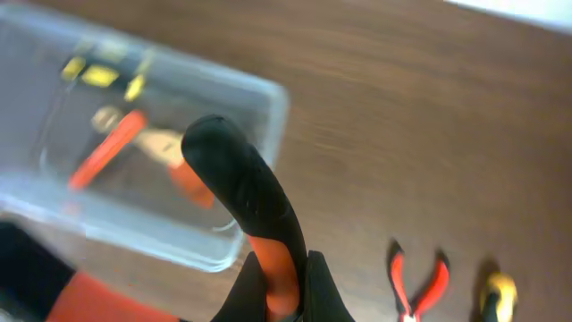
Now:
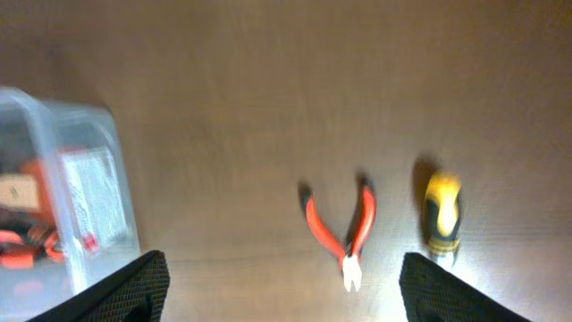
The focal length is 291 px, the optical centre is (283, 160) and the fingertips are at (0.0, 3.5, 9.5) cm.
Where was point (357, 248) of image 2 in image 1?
[419, 312]
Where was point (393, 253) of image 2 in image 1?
out of view
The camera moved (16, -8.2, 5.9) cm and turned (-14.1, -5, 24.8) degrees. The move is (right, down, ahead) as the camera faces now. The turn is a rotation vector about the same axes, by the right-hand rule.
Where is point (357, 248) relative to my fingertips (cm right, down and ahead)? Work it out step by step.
In image 1: (419, 312)
Lens distortion: small
Without the rotation = (419, 312) rotated by (14.1, 5, -24.8) degrees = (477, 165)
Shift in x = 477 - 357 = 120 px
Pixels from centre = 477 - 283 = 194 px
Depth = (focal length * move right - pixels from centre * move ahead) / shift = (291 * 16 - 194 * 5.9) / 120 = (4656 - 1144.6) / 120 = 3511.4 / 120 = 29.3 cm
Right of the camera = (x - centre x) * depth / focal length = (357 - 283) * 29.3 / 291 = 7.5 cm
Down from the camera = (y - centre y) * depth / focal length = (248 - 160) * 29.3 / 291 = 8.9 cm
Offset = (right, down, depth) - fingertips = (7.5, 8.9, 29.3) - (0.0, 3.5, 9.5) = (7.5, 5.4, 19.8) cm
Would closing now pinch that exact spot? no
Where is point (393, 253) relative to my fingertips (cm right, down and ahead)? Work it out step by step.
In image 1: out of view, so can't triangulate
Estimated depth ~ 29.3 cm
Right of the camera ~ 11.2 cm
Down from the camera ~ 9.5 cm
Offset = (right, down, depth) - fingertips = (11.2, 9.5, 29.3) - (0.0, 3.5, 9.5) = (11.2, 6.0, 19.8) cm
Would closing now pinch that exact spot? no
